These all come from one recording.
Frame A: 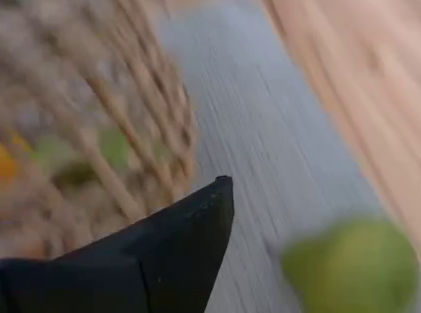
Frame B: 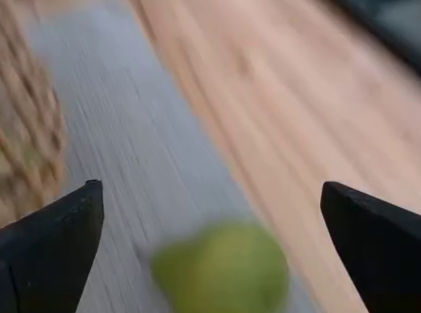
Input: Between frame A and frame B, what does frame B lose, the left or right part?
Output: Left
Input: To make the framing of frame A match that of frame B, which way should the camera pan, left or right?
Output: Right
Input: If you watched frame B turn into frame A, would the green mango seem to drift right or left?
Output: Right
